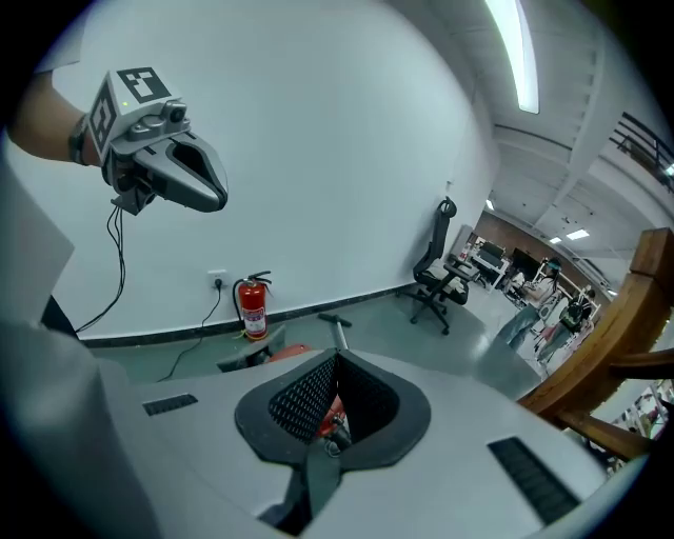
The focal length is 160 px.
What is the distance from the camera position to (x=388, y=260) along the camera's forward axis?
135.7 cm

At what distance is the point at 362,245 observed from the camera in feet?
3.57

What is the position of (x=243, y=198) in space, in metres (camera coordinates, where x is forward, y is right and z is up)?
(0.569, -0.385, 0.297)

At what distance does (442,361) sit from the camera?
1.07 metres

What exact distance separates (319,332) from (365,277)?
578mm

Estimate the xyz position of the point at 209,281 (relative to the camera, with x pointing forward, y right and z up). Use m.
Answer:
(0.656, -0.627, -0.056)

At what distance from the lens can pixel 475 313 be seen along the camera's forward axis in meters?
1.96

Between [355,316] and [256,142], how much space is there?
4.264 feet

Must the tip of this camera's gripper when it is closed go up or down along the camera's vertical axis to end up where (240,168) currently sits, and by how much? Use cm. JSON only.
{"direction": "up", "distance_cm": 44.7}

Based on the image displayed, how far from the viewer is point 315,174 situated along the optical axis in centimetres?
66.5

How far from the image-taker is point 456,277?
134.1 cm

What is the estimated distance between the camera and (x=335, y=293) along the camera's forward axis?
122.2cm

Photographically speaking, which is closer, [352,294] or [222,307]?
[222,307]

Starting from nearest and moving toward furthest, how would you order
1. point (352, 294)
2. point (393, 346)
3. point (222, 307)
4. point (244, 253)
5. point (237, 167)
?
1. point (237, 167)
2. point (244, 253)
3. point (222, 307)
4. point (393, 346)
5. point (352, 294)

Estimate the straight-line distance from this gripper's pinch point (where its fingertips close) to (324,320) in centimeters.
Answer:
113.8

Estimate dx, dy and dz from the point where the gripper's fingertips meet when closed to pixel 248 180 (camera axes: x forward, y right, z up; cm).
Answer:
(43.3, -35.0, 41.3)

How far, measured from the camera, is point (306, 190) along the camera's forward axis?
2.265ft

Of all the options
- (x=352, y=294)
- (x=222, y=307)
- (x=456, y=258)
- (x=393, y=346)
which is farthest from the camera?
(x=456, y=258)

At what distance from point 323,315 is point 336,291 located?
0.21 m

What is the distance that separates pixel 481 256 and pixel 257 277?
5.41 m

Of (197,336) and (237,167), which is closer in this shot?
(237,167)

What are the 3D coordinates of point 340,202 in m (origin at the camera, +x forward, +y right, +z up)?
(0.817, 0.019, 0.364)

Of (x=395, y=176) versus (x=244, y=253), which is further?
(x=395, y=176)

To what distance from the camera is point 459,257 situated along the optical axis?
1.48 m

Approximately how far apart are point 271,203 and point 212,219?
0.851 ft

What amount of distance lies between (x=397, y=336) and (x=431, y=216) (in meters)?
1.15

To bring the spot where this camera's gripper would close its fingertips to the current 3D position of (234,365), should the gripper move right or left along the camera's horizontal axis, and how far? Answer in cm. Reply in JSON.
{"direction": "left", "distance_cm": 32.6}
